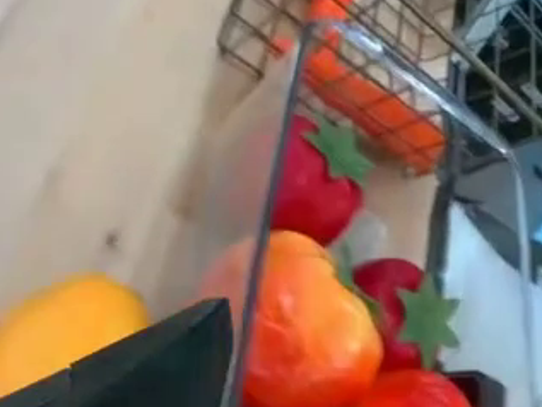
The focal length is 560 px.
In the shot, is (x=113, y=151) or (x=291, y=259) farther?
(x=113, y=151)

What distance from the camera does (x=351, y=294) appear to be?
214 mm

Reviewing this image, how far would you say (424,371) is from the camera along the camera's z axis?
235mm

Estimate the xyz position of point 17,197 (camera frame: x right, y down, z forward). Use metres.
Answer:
(-0.100, -0.002, 0.249)

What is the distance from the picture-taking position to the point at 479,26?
48.1 cm

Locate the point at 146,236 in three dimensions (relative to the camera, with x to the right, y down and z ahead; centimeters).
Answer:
(-5.6, 1.6, 27.3)

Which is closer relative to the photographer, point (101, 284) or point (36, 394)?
point (36, 394)

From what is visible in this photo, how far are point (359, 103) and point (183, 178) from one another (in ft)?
0.400

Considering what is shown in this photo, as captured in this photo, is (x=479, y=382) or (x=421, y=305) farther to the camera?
(x=479, y=382)

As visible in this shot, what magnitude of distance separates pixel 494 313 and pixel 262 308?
0.306 m

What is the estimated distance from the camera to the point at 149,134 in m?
0.292

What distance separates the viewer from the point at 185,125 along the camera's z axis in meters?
0.305

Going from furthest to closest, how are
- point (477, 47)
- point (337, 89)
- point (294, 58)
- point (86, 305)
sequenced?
1. point (477, 47)
2. point (337, 89)
3. point (294, 58)
4. point (86, 305)

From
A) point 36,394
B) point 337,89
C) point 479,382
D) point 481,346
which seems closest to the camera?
point 36,394

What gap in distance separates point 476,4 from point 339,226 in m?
0.326

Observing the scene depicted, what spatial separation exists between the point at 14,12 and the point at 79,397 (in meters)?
0.245

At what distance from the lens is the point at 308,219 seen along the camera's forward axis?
0.848 feet

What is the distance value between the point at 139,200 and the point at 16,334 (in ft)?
0.318

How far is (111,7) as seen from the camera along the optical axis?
30.3cm

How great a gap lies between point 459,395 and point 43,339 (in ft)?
0.519

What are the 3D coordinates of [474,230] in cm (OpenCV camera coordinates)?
(16.3, 2.1, 42.3)

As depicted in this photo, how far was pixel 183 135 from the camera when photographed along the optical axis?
0.991 feet

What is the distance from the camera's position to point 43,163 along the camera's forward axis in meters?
0.259
